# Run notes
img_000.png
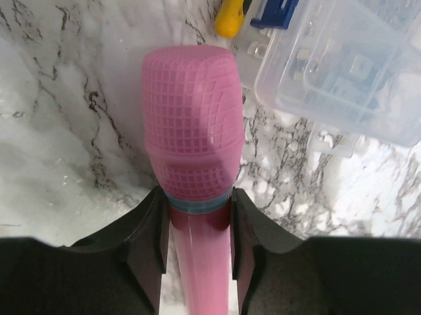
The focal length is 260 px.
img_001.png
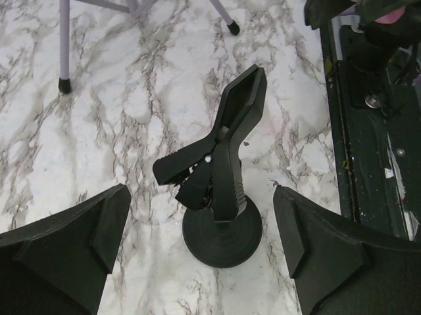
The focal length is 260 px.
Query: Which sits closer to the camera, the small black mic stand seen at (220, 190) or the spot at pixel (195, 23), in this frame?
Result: the small black mic stand seen at (220, 190)
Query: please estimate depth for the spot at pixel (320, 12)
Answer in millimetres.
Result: around 173 millimetres
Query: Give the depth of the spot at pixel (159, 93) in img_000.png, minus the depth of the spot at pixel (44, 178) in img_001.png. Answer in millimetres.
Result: -306 millimetres
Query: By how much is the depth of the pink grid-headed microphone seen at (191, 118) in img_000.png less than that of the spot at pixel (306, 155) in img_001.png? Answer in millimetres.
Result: 314 millimetres
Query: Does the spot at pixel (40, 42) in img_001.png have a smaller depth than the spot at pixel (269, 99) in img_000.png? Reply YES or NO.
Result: NO
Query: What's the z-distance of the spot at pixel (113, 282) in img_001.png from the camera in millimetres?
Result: around 334 millimetres
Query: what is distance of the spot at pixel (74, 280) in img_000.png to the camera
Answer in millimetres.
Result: around 47 millimetres
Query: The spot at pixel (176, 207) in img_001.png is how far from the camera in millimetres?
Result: around 374 millimetres
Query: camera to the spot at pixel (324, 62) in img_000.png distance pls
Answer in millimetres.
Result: around 115 millimetres
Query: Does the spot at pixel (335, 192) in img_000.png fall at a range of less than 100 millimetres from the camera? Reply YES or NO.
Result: NO
